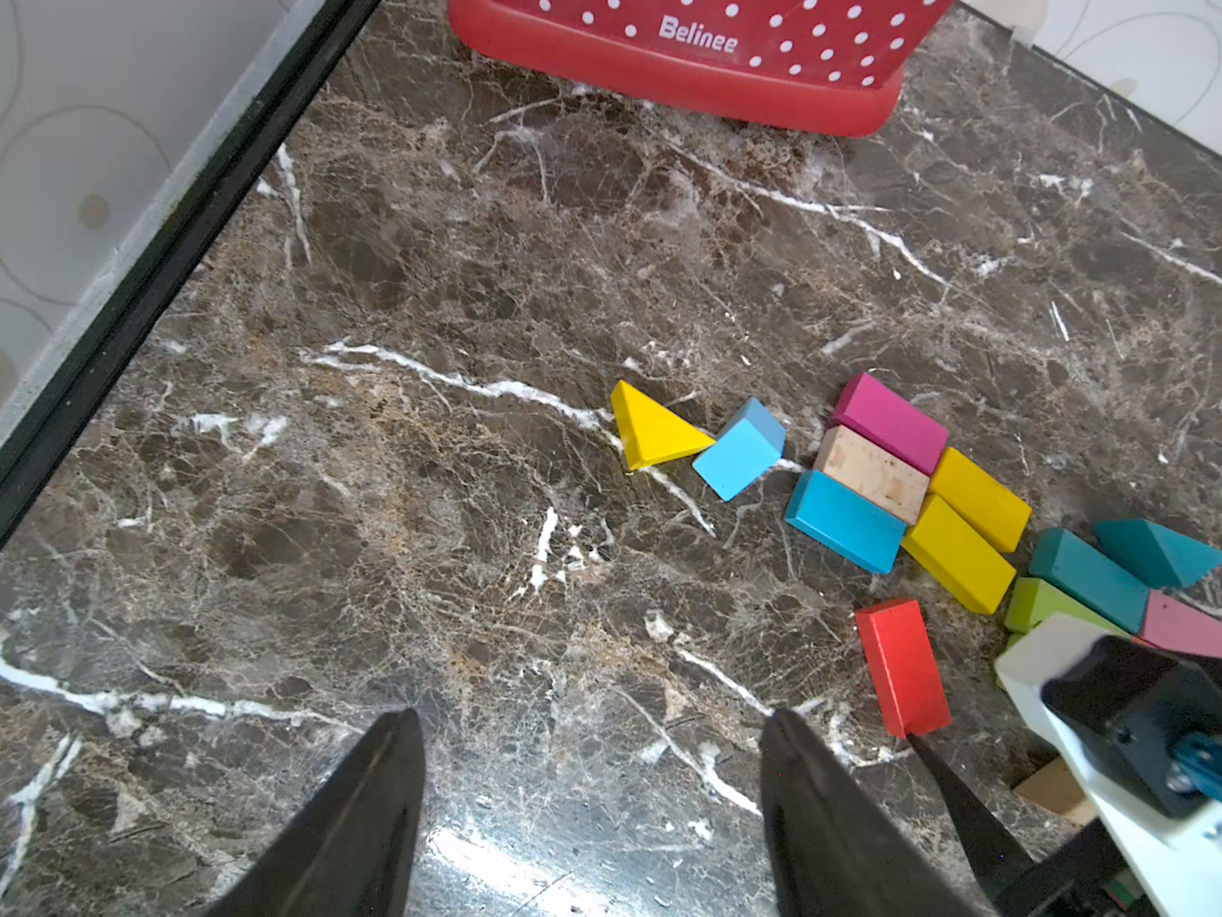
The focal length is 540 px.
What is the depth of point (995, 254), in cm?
35.9
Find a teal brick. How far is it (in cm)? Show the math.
Position in the image: (829, 511)
Opposite edges: (795, 492), (897, 552)
Apparent span = sqrt((897 - 795)**2 + (552 - 492)**2) = 118 px
Actual span ~ 6.5 cm
Distance = focal length * actual span / apparent span = 540 * 6.5 / 118 = 29.7 cm
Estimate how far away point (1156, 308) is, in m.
0.37
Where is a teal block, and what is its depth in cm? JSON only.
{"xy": [1069, 565], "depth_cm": 30.8}
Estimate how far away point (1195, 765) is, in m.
0.14
